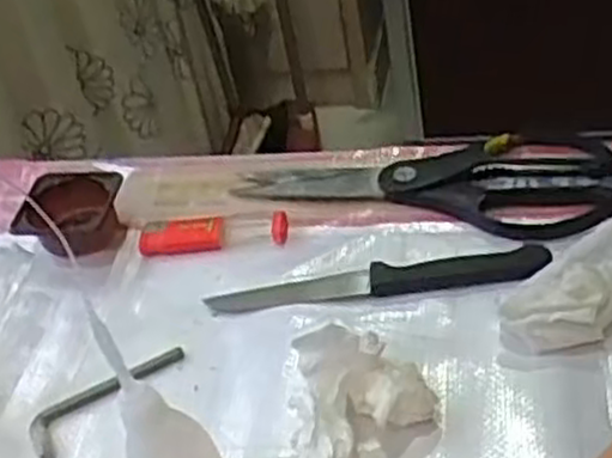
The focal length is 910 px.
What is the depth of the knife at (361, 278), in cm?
47.2
